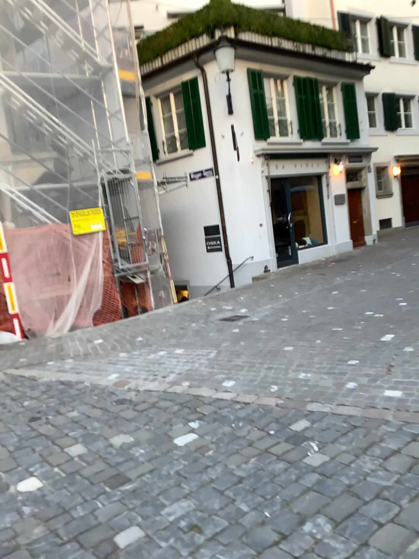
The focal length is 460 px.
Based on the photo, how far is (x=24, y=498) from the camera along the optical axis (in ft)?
8.70

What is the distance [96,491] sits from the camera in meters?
2.63

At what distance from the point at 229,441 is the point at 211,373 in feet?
4.98

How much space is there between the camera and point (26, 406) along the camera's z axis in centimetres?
422

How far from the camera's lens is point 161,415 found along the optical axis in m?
3.65

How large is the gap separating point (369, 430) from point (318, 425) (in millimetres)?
326

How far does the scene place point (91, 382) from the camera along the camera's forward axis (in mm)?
4734

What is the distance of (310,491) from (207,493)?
537 millimetres

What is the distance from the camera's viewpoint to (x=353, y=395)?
3490 mm

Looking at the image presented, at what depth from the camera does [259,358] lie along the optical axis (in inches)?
189

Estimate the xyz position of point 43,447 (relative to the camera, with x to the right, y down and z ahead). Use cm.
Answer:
(-119, 125, 331)

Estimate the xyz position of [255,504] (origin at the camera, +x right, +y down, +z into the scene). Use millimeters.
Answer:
(233, 1151, 2295)

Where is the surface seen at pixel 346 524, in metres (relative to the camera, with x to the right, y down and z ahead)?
(0.62, 1.12, 2.06)

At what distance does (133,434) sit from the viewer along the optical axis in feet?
11.0

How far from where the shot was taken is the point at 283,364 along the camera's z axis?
14.7ft
